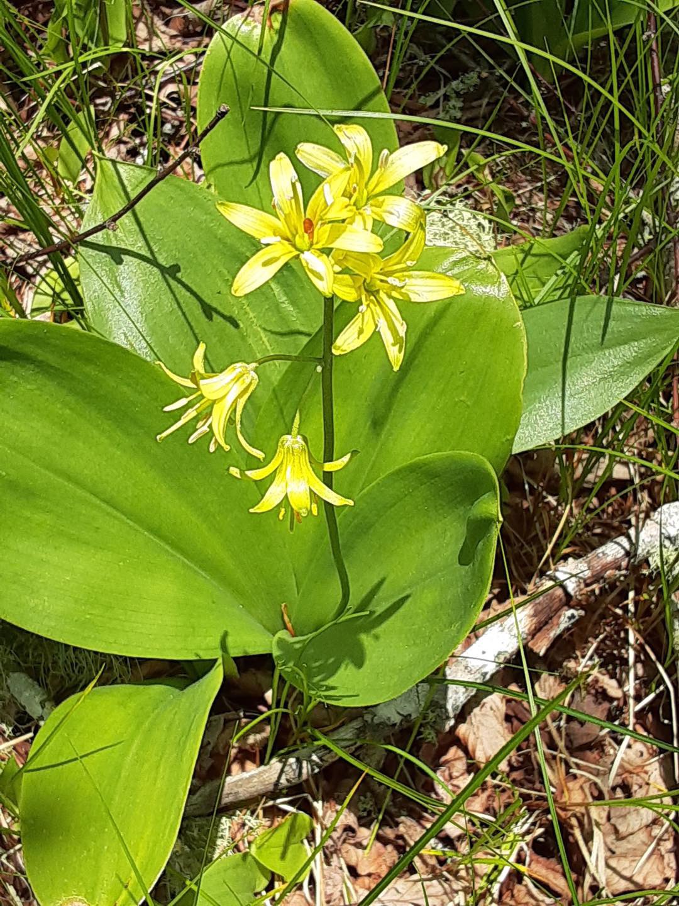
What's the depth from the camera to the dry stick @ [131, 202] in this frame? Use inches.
24.3
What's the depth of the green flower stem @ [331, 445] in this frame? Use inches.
20.2
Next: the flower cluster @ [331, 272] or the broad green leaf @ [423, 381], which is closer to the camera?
flower cluster
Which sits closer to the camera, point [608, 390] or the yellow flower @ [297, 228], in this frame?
yellow flower @ [297, 228]
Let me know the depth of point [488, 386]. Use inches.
21.9
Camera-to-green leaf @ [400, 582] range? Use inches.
22.1
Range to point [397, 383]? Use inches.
22.7
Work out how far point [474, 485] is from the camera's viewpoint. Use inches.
20.6
